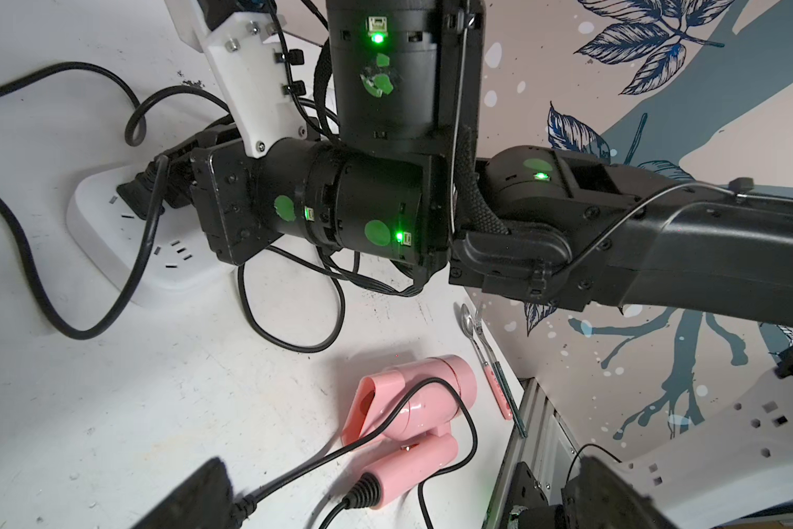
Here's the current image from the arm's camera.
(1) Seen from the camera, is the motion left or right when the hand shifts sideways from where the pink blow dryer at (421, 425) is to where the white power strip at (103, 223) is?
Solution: left
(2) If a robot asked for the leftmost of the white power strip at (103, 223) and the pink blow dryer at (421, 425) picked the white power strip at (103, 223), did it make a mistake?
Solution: no
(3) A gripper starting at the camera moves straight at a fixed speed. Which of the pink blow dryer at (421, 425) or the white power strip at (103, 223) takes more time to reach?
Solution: the pink blow dryer
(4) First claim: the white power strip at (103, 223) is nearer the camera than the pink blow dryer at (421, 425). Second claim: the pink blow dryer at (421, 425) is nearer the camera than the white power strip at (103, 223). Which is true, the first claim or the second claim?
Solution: the first claim
